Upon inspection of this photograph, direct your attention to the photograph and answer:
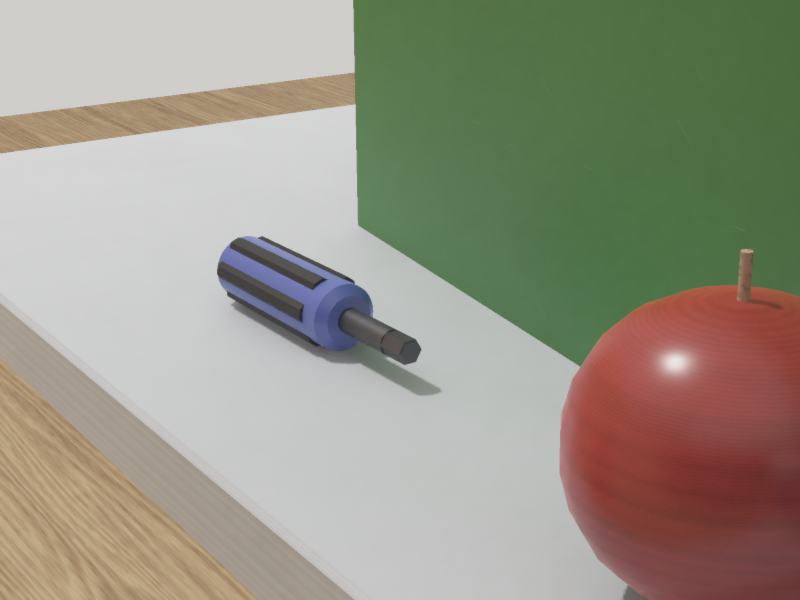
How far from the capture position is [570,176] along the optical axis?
0.421 meters

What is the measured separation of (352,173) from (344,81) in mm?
4708

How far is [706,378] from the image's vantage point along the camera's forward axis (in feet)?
0.866

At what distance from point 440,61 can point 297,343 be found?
11.2 centimetres

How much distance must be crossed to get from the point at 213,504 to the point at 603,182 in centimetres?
14.2

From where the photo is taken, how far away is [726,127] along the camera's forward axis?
13.75 inches

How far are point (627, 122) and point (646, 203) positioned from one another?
0.023 m

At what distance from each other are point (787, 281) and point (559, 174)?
105mm

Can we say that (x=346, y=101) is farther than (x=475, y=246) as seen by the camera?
Yes

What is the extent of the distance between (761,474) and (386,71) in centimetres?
30.6

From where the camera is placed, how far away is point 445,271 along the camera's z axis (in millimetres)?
510

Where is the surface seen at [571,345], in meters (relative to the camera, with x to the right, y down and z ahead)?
(0.053, 0.014, 0.435)

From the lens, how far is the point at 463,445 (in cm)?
38.0

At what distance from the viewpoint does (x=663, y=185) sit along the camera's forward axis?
14.86 inches

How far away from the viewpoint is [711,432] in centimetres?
26.0

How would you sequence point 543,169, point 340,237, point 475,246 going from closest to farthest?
1. point 543,169
2. point 475,246
3. point 340,237

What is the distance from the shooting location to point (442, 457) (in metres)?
0.373

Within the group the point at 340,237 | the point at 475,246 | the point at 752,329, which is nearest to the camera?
the point at 752,329

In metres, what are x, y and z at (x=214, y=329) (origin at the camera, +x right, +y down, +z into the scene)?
(-0.061, 0.010, 0.466)

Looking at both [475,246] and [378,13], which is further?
[378,13]

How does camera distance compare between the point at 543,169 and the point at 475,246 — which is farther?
the point at 475,246

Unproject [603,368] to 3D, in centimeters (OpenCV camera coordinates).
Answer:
(4.0, 1.4, 28.1)

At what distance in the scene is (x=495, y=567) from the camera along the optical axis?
1.047ft
